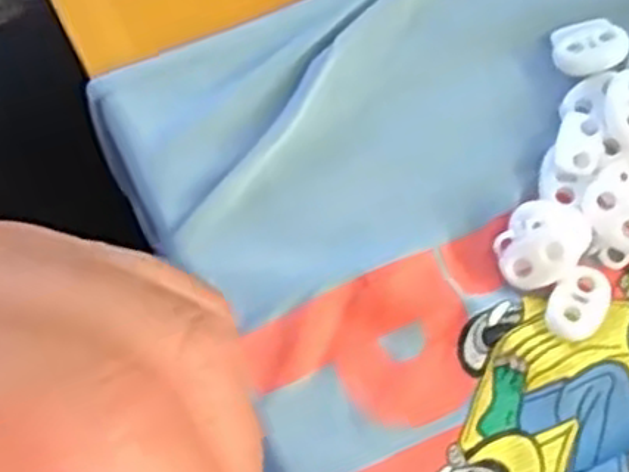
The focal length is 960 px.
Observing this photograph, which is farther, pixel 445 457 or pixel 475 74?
pixel 475 74

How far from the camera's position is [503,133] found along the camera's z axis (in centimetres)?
27.2

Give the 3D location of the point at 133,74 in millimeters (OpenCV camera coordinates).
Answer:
(-52, -46, 290)

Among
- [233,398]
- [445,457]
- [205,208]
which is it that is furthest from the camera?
[205,208]

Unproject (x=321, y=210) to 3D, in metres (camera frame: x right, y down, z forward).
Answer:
(0.002, -0.007, 0.269)

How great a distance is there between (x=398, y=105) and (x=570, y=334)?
8.2 cm

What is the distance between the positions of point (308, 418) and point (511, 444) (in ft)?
0.181

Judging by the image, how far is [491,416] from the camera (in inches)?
9.83

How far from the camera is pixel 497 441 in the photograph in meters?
0.248

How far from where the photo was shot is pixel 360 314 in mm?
259

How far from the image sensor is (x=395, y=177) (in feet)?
0.884

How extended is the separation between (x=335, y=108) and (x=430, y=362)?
0.078 metres

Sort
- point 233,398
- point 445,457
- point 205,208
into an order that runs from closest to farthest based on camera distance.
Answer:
point 233,398
point 445,457
point 205,208

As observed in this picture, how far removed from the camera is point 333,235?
266 mm

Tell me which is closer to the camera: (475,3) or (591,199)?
(591,199)

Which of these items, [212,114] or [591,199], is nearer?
[591,199]

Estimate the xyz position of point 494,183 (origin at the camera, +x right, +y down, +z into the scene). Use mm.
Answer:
(51, -15, 269)

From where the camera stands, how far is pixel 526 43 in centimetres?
28.2

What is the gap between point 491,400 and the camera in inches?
9.84

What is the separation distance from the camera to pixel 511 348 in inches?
9.85

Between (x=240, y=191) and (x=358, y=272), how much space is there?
0.041 metres

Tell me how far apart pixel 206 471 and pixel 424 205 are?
0.151 meters

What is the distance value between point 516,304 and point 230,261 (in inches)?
3.11
